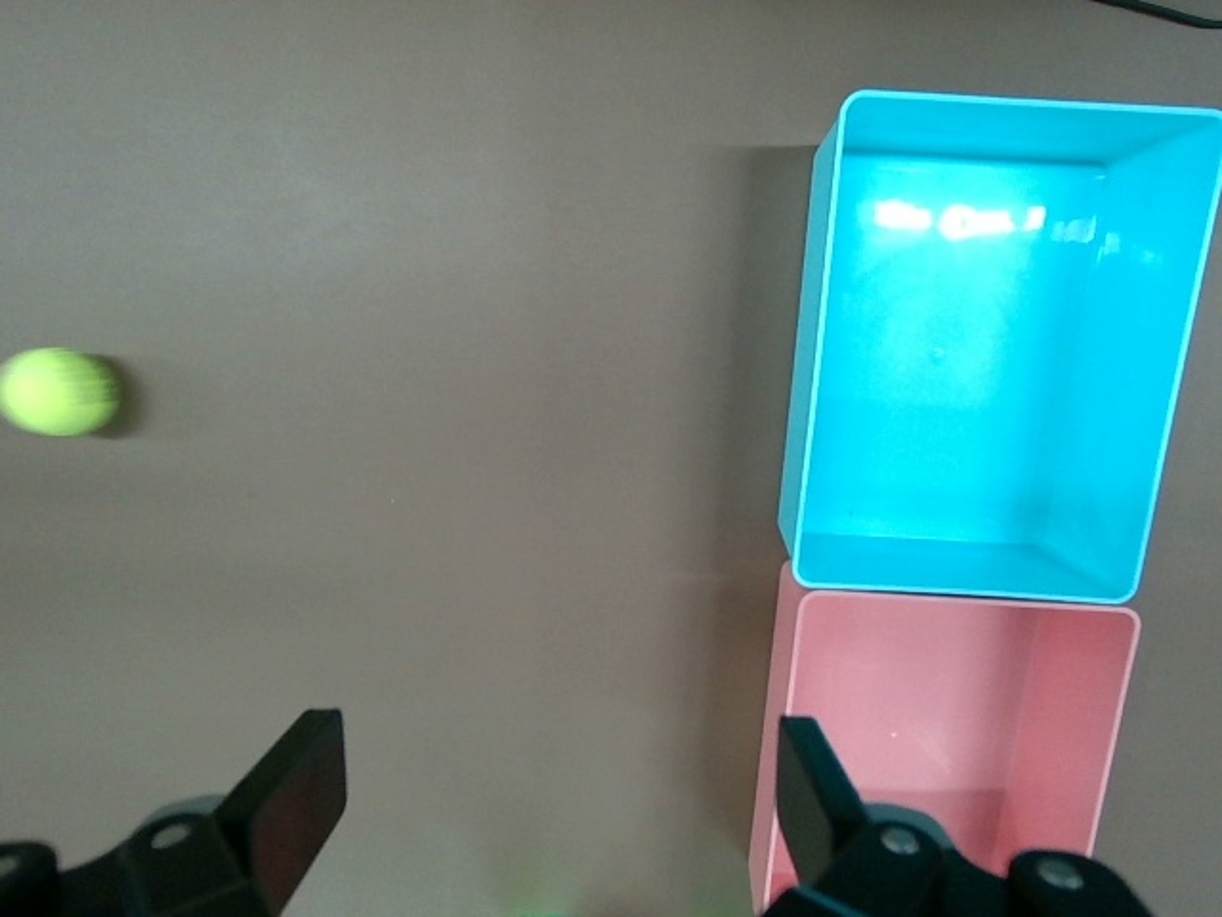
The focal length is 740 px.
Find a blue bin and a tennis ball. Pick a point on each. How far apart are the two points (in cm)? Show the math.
Blue bin: at (1007, 249), depth ~ 56.0 cm
Tennis ball: at (58, 392), depth ~ 54.6 cm
Difference across the image ~ 72.4 cm
Depth difference = 56.0 - 54.6 = 1.4 cm
Distance = sqrt(difference across the image**2 + depth difference**2) = sqrt(72.4**2 + 1.4**2) = 72.4 cm
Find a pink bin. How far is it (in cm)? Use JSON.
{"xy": [969, 711], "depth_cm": 63.2}
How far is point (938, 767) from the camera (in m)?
0.643
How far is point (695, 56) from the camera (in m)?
0.535
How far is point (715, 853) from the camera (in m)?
0.663
